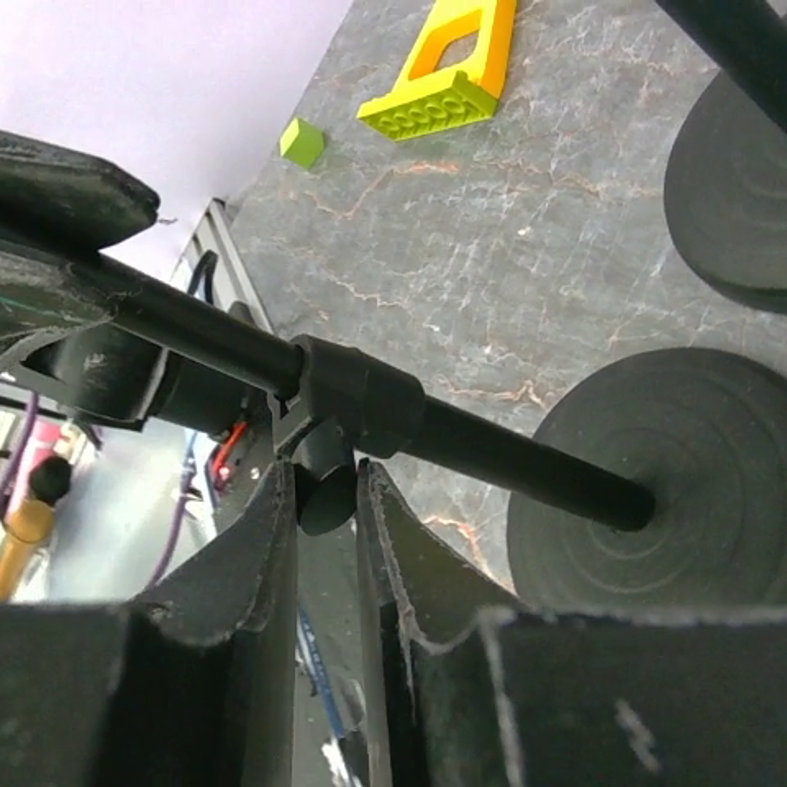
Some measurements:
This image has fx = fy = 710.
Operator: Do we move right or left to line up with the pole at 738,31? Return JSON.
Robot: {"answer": "right"}
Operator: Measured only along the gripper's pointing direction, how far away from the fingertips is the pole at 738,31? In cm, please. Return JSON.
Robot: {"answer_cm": 10.4}
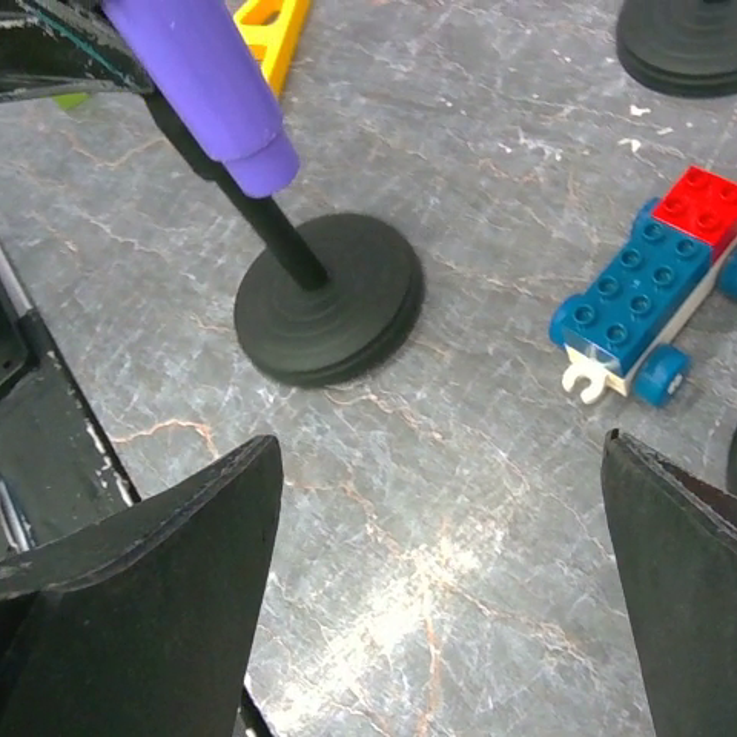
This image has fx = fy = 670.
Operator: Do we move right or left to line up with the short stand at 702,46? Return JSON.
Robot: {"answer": "right"}
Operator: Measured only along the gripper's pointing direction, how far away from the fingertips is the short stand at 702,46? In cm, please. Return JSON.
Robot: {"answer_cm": 28.2}
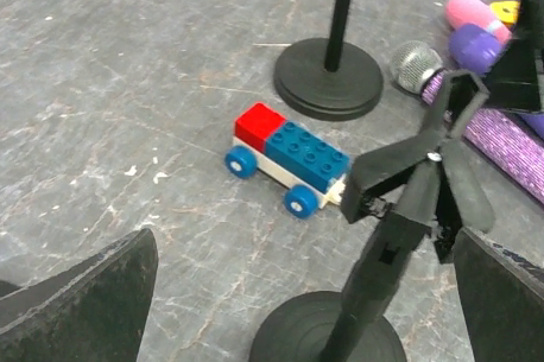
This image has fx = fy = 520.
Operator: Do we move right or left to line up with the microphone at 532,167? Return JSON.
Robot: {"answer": "right"}
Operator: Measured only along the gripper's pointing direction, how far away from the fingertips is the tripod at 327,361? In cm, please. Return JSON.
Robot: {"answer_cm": 3.8}
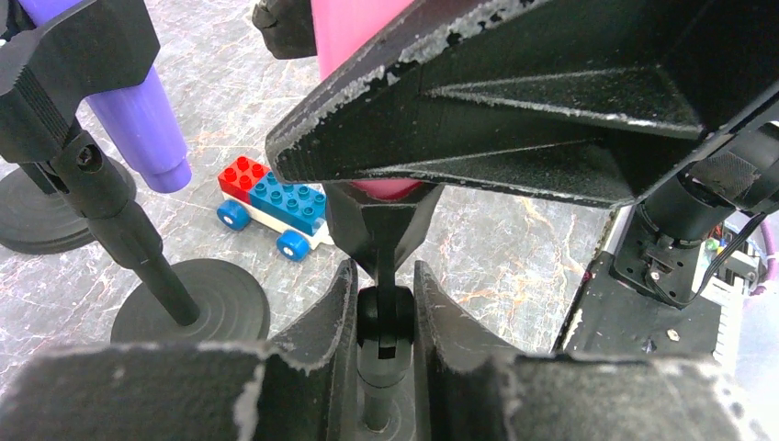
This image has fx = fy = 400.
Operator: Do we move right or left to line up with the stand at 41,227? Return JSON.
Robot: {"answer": "left"}
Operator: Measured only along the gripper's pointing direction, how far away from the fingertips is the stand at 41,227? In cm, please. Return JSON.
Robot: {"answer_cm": 12.3}
